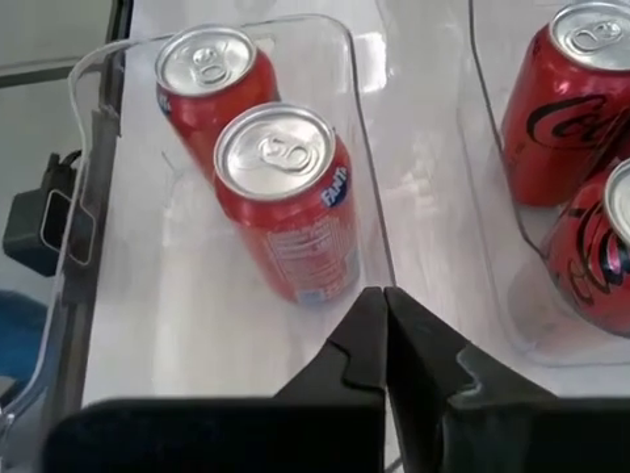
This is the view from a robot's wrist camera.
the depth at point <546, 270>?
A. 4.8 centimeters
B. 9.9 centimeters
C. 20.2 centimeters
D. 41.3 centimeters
C. 20.2 centimeters
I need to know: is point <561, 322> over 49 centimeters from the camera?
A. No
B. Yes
A. No
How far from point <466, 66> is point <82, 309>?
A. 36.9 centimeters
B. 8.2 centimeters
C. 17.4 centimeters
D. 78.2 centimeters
A. 36.9 centimeters
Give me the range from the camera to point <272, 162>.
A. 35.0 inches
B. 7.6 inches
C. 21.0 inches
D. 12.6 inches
B. 7.6 inches
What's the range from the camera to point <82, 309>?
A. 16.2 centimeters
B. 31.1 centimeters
B. 31.1 centimeters
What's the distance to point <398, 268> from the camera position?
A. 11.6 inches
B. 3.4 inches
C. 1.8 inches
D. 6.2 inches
A. 11.6 inches
